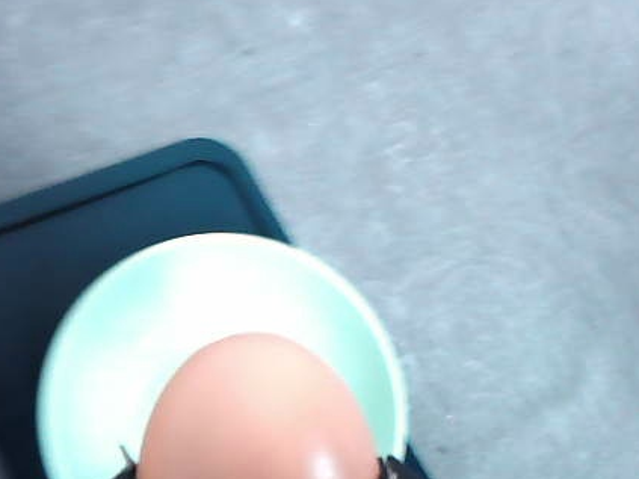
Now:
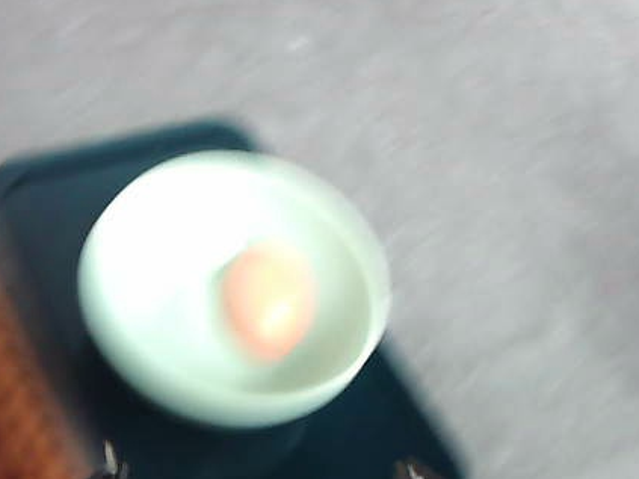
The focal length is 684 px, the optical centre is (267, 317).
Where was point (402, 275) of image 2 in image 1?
[424, 321]
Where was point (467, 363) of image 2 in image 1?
[497, 425]
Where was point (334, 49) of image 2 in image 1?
[341, 22]
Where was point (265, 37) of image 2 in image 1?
[257, 11]
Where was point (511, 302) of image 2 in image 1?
[545, 344]
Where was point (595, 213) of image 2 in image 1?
out of view
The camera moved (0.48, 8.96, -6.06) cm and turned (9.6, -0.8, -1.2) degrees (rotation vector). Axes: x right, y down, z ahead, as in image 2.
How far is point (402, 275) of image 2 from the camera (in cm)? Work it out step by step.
Match in image 1: (424, 321)
Lens distortion: small
With the camera's turn undone = (424, 321) rotated by (-9.6, 0.8, 1.2) degrees = (435, 440)
Shift in y = 440 - 275 = 165 px
Pixels from centre = 440 - 317 = 123 px
Depth = (focal length · move down - pixels from centre · move ahead) / shift = (684 · 8.96 - 123 · (-6.06)) / 165 = (6128.64 - (-745.38)) / 165 = 6874.02 / 165 = 41.7 cm
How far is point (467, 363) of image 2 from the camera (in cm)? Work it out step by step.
Match in image 1: (497, 425)
Lens distortion: small
With the camera's turn undone = (497, 425) rotated by (-9.6, 0.8, 1.2) degrees = (514, 553)
Shift in y = 553 - 363 = 190 px
Pixels from centre = 553 - 317 = 236 px
Depth = (focal length · move down - pixels from centre · move ahead) / shift = (684 · 8.96 - 236 · (-6.06)) / 190 = (6128.64 - (-1430.16)) / 190 = 7558.8 / 190 = 39.8 cm
